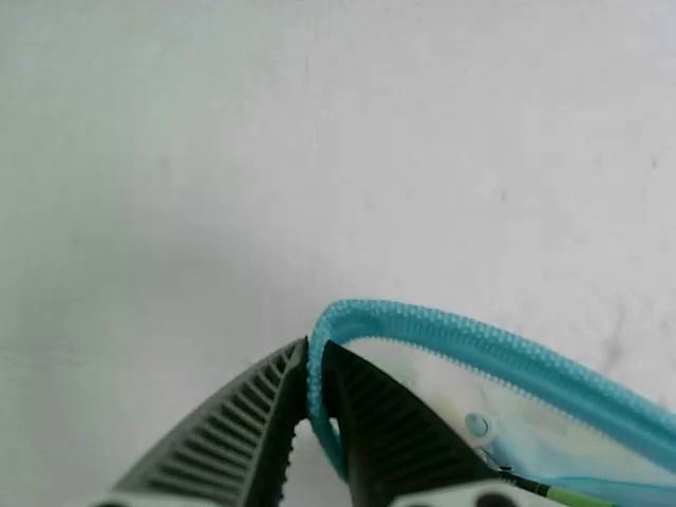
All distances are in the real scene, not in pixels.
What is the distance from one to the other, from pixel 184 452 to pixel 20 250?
0.290 m

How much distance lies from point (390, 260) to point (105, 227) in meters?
0.184

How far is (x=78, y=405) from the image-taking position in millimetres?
295

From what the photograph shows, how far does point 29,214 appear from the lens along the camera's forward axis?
314 mm

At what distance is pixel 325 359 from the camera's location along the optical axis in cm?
11.9

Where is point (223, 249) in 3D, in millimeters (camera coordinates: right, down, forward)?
(-72, -4, 301)

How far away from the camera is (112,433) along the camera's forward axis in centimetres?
29.1

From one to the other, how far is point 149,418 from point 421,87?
266mm

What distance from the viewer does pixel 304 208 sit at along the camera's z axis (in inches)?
11.81

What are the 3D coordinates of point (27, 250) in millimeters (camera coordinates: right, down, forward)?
(-201, -4, 311)

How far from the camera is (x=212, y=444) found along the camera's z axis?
8.9 centimetres

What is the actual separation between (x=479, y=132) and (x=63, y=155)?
0.271m

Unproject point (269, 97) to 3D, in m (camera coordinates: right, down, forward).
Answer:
(-0.044, -0.104, 0.312)

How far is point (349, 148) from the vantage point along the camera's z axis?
0.995 ft

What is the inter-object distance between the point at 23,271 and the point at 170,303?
0.331 feet

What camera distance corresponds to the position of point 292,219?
0.300 meters

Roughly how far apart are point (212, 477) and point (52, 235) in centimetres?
28.7

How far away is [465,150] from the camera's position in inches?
11.71
